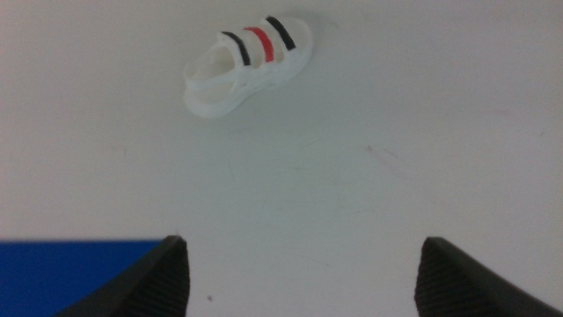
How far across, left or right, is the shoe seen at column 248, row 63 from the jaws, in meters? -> It's 0.035m to the left.
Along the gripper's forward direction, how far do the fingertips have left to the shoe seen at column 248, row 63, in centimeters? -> 23.9cm ahead.
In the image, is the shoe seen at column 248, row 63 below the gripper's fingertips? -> No.
